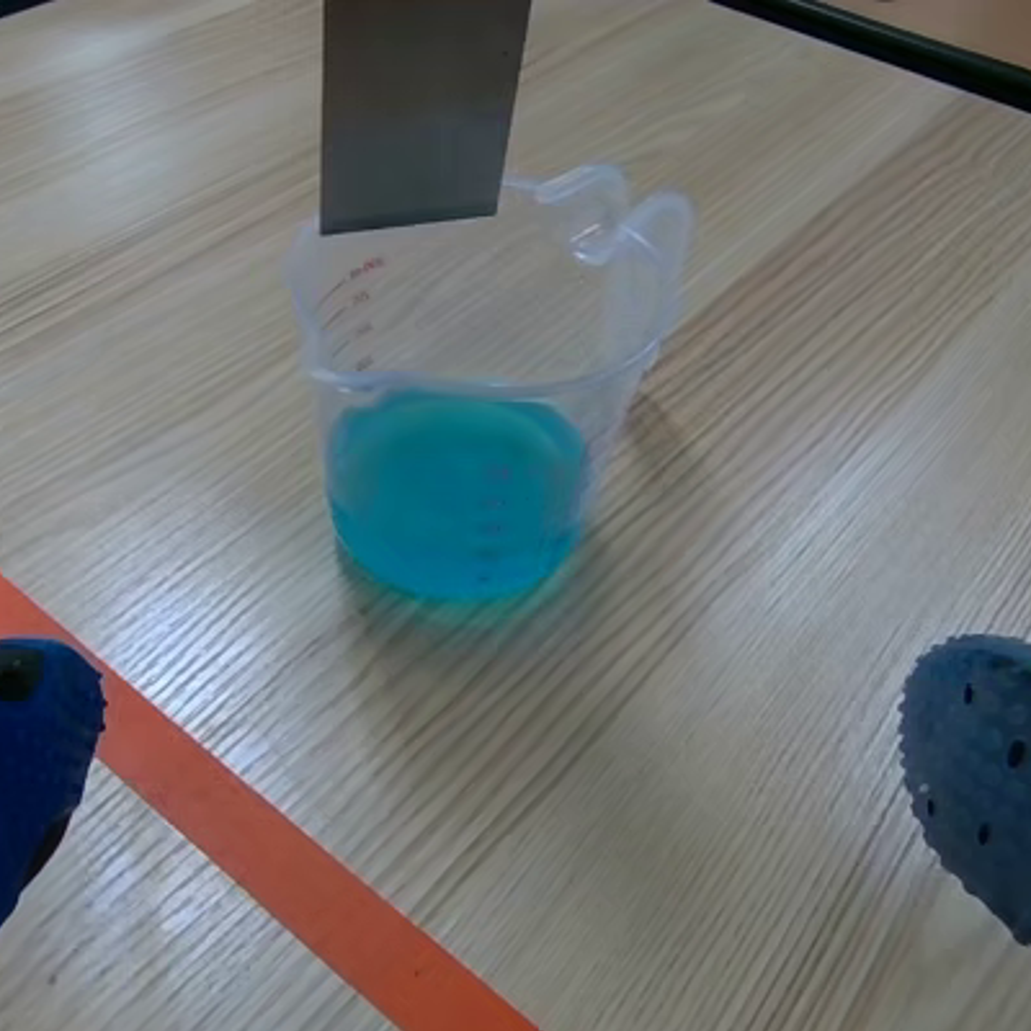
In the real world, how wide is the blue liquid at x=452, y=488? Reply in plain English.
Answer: 67 mm or so.
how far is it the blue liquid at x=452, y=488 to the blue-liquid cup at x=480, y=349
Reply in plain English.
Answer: Close to 80 mm.
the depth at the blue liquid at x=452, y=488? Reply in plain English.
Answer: Its depth is about 254 mm.
